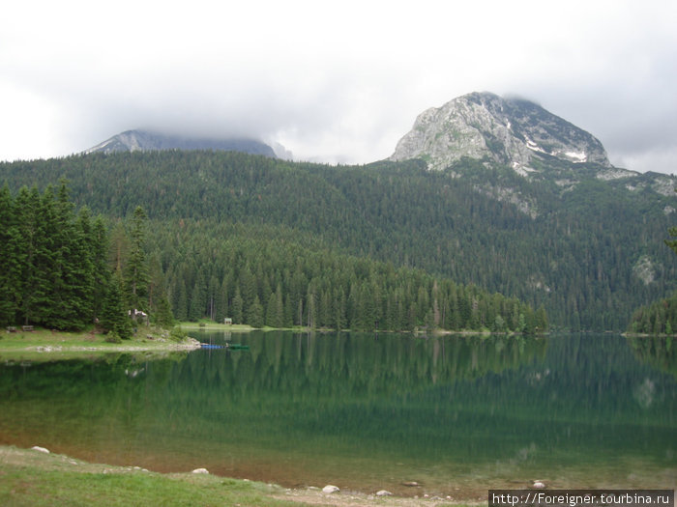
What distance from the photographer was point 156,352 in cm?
6956

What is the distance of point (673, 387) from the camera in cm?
5697

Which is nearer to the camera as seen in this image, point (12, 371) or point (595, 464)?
point (595, 464)

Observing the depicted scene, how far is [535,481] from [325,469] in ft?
30.1

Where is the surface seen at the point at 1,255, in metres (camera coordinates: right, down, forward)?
(-38.90, 0.22, 60.88)

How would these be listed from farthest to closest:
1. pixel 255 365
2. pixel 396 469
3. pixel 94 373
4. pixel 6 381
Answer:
pixel 255 365 → pixel 94 373 → pixel 6 381 → pixel 396 469

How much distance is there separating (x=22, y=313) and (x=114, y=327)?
10.4m

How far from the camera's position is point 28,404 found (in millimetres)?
32125

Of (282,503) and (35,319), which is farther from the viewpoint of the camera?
(35,319)

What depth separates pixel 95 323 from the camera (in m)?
69.9

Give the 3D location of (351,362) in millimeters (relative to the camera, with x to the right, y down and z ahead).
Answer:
(1753, 14673, 70812)

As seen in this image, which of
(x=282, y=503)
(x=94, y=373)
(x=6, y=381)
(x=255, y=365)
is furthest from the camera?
(x=255, y=365)

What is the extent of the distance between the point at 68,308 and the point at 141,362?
14404 millimetres

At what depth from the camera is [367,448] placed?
2750cm

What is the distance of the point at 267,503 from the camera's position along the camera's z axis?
1568 centimetres

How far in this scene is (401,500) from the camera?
744 inches

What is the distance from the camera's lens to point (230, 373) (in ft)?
175

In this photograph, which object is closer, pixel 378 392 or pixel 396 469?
pixel 396 469

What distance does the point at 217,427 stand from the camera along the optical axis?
98.9ft

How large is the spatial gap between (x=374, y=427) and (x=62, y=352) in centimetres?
4284

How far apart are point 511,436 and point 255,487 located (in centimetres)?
1961

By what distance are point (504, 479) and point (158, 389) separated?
89.8ft

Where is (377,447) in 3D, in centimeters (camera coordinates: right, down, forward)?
(207, 1025, 2781)
